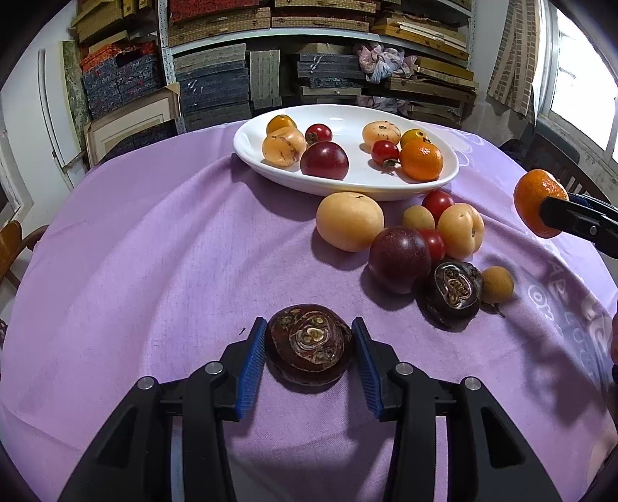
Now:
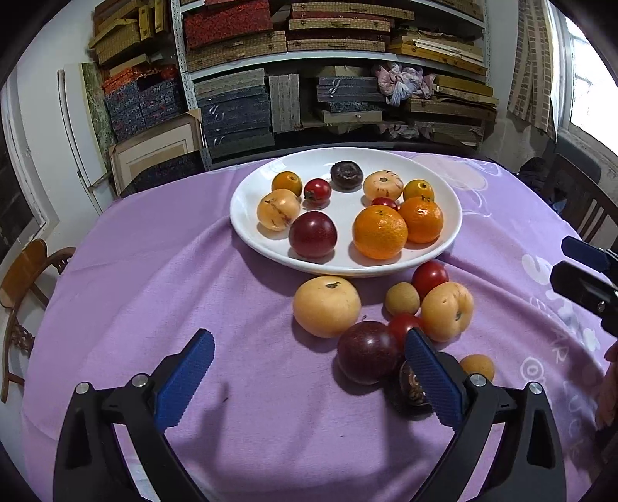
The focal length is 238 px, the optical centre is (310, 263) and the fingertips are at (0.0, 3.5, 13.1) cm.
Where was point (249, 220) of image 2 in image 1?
[254, 156]
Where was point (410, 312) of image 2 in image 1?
[429, 229]
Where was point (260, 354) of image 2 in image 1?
[279, 276]
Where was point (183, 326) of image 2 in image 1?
[183, 260]
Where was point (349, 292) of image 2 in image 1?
[374, 203]
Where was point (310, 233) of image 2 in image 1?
[325, 158]
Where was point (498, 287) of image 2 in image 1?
[496, 221]
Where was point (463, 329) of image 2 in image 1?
[477, 247]
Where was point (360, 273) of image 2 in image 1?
[380, 190]
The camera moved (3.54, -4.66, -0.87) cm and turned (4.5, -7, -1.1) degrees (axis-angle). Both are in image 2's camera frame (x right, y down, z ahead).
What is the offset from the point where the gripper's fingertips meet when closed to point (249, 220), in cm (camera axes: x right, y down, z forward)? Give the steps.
In image 1: (254, 156)
Lens distortion: too large to triangulate
Depth: about 24.1 cm
Right of the camera: about -6.4 cm
Down from the camera: about -4.5 cm
Offset = (right, down, depth) - fingertips = (-6.4, -4.5, 24.1) - (0.0, 3.5, 13.1) = (-6.4, -8.0, 11.0) cm
Would the fingertips close on that exact spot? no
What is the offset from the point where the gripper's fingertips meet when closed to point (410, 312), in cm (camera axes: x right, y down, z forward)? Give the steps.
In image 1: (429, 229)
Lens distortion: too large to triangulate
Depth: about 15.9 cm
Right of the camera: about 7.2 cm
Down from the camera: about 3.6 cm
Offset = (right, down, depth) - fingertips = (7.2, 3.6, 15.9) - (0.0, 3.5, 13.1) = (7.2, 0.1, 2.8) cm
Would the fingertips close on that exact spot? no
